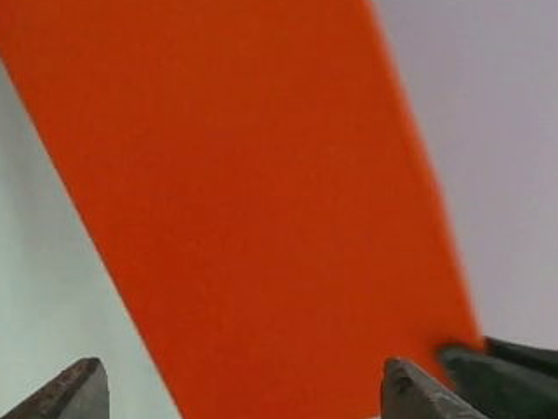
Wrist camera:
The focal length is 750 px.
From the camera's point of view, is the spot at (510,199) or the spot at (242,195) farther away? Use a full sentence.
Depth comparison of the spot at (242,195) and the spot at (510,199): the farther is the spot at (510,199).
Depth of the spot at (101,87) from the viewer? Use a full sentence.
The spot at (101,87) sits 42.0 cm from the camera.
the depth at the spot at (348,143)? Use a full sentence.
The distance from the camera to the spot at (348,143) comes out to 40.7 cm.
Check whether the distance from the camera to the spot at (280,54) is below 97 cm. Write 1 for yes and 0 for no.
1
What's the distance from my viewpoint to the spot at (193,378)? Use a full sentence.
As far as I can tell, the spot at (193,378) is 47.1 cm from the camera.
